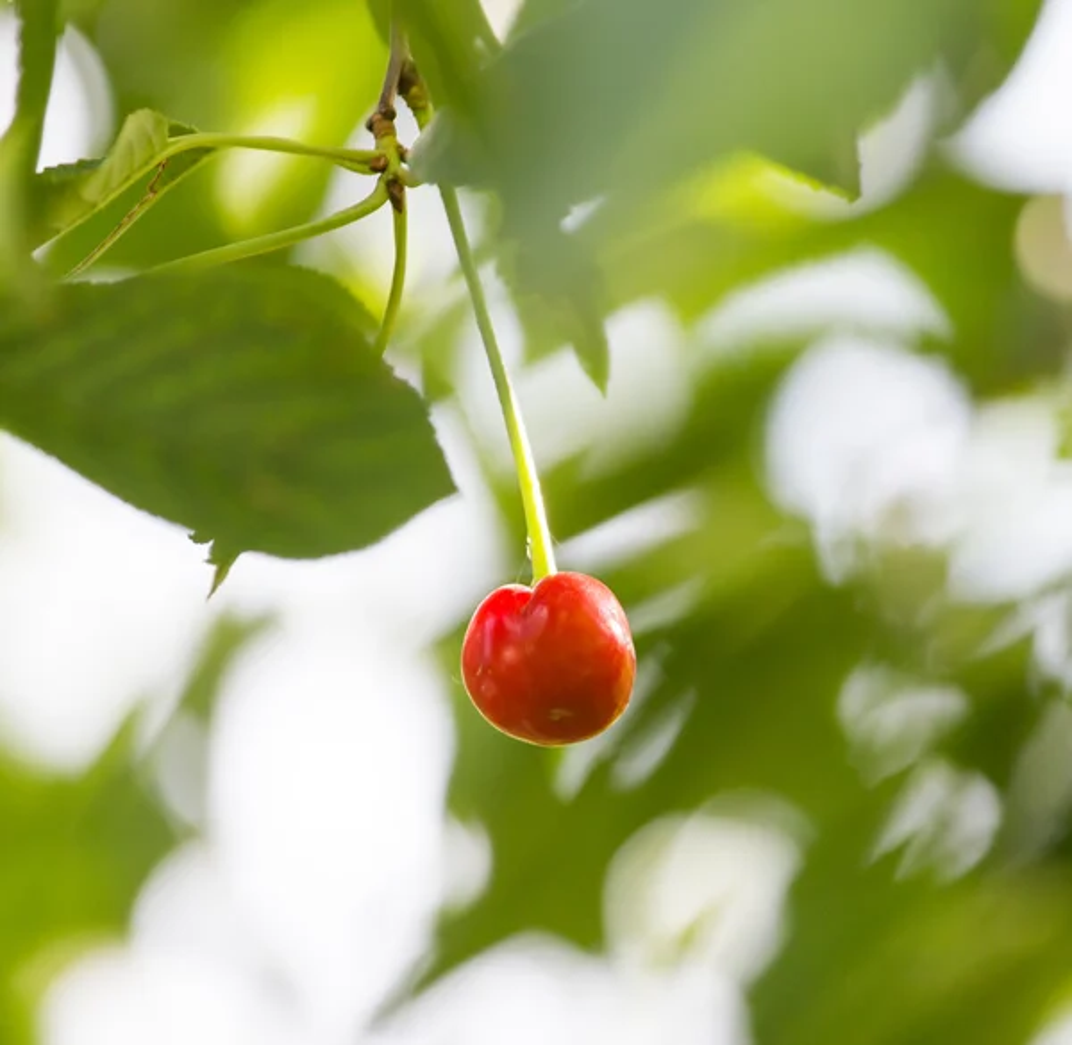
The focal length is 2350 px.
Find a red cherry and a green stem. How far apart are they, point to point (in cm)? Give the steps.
Red cherry: pixel (549, 660), depth ≈ 27.4 cm
Green stem: pixel (504, 397), depth ≈ 26.0 cm
Difference in the image plane ≈ 3.0 cm
Depth difference = 27.4 − 26.0 = 1.4 cm
Straight-line distance = √(difference in the image plane² + depth difference²) = √(3.0² + 1.4²) = 3.3 cm
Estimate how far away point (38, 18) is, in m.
0.21
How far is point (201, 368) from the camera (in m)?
0.22
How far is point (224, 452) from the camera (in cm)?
22.4
